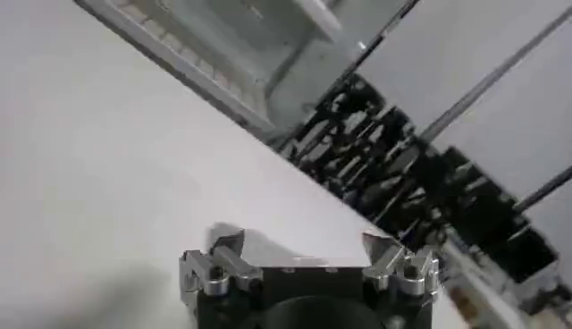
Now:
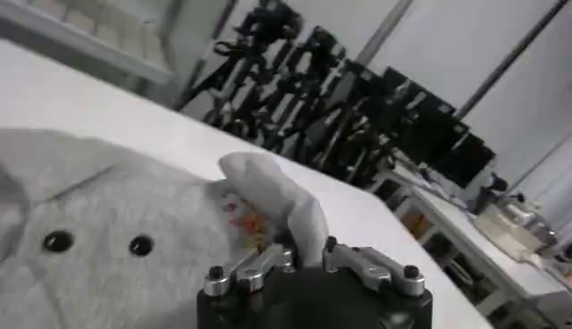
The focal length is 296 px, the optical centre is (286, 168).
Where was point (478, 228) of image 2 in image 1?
[529, 327]
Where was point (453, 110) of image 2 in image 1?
[513, 202]
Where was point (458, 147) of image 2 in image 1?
[516, 238]
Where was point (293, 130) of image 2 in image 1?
[352, 186]
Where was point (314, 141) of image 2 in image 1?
[369, 200]
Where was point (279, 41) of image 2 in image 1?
[360, 113]
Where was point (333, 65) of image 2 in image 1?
[401, 139]
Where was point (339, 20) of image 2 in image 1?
[411, 98]
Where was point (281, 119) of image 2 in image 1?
[345, 176]
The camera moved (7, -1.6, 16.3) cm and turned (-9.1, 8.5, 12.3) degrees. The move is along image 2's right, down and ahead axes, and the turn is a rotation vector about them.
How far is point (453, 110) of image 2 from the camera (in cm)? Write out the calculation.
Match in image 1: (513, 202)
Lens distortion: small
With the camera's turn undone = (513, 202) rotated by (9.1, -8.5, -12.3) degrees = (448, 114)
Disparity in x = 448 - 453 = -5 px, too small to triangulate
Estimated depth: about 152.4 cm
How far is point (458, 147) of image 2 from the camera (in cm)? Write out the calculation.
Match in image 1: (516, 238)
Lens distortion: small
With the camera's turn undone = (516, 238) rotated by (9.1, -8.5, -12.3) degrees = (454, 145)
Disparity in x = 454 - 458 = -4 px, too small to triangulate
Estimated depth: about 182.5 cm
